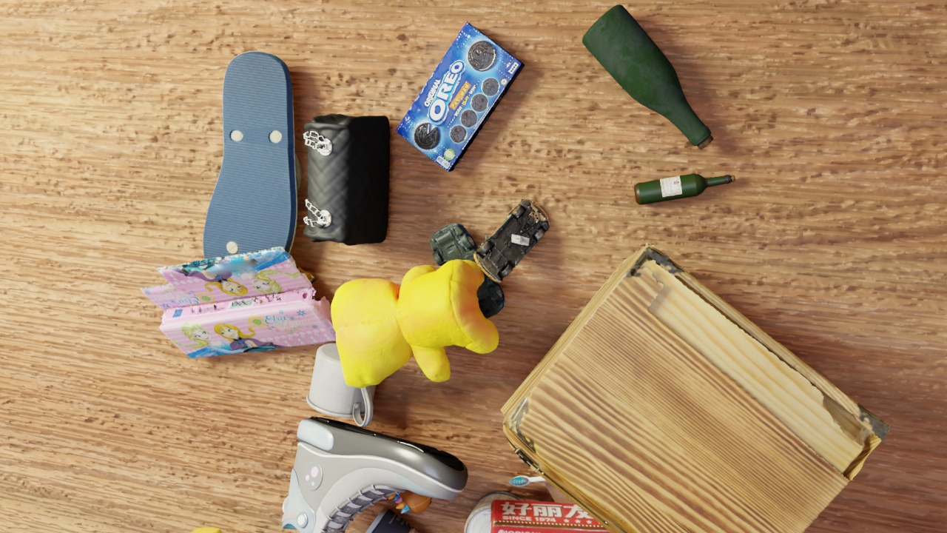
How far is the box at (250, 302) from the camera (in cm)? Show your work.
Edge pixels: (159, 327), (328, 300)
Actual size ≈ 21.3 cm
Size in the image = sqrt((328 - 159)^2 + (327 - 300)^2) = 171 px
Focal length ≈ 680 px
Depth = focal length * actual size / size in the image = 680 * 21.3 / 171 = 84.7 cm
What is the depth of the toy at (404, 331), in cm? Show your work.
Edge pixels: (339, 359), (495, 325)
Actual size ≈ 17.7 cm
Size in the image = sqrt((495 - 339)^2 + (359 - 325)^2) = 160 px
Depth = focal length * actual size / size in the image = 680 * 17.7 / 160 = 75.2 cm
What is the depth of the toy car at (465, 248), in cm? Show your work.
Edge pixels: (440, 228), (494, 315)
Actual size ≈ 12.2 cm
Size in the image = sqrt((494 - 440)^2 + (315 - 228)^2) = 102 px
Depth = focal length * actual size / size in the image = 680 * 12.2 / 102 = 81.3 cm
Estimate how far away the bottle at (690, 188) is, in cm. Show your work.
Edge pixels: (634, 194), (735, 178)
Actual size ≈ 11.2 cm
Size in the image = sqrt((735 - 634)^2 + (194 - 178)^2) = 102 px
Depth = focal length * actual size / size in the image = 680 * 11.2 / 102 = 74.7 cm
